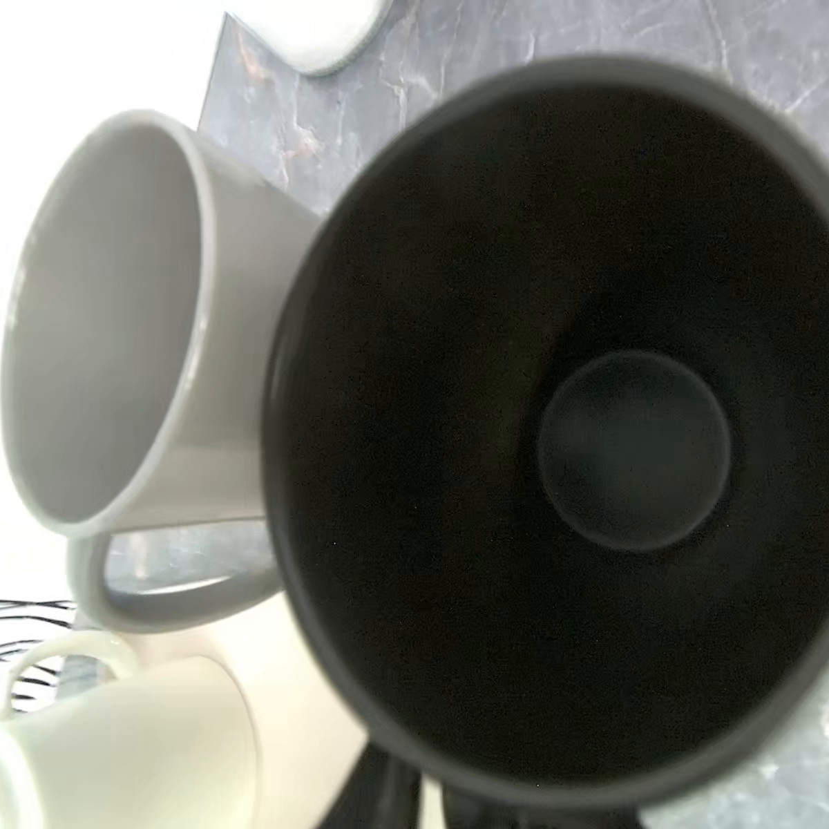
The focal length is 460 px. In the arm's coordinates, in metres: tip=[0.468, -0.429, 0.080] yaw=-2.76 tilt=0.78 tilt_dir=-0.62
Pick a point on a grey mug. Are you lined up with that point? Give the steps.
Grey mug: pixel (170, 427)
Going straight down, the gripper lands at: (575, 619)
Gap right in the picture ≈ -0.032 m
Gap up in the picture ≈ 0.046 m
Picture right, in the arm's axes = (cos(yaw), sin(yaw)) = (cos(-2.76), sin(-2.76)) = (-0.928, -0.372)
Picture up, in the arm's axes = (-sin(yaw), cos(yaw)) = (0.372, -0.928)
Move = gap right · picture right + gap up · picture up = -0.032 · (-0.928, -0.372) + 0.046 · (0.372, -0.928) = (0.047, -0.031) m
Target = tip + move = (0.468, -0.429) + (0.047, -0.031) = (0.515, -0.460) m
Distance to move = √(0.047² + (-0.031)²) = 0.056 m
Lined up (within 0.02 m)? 0.056 ≥ 0.02, so no
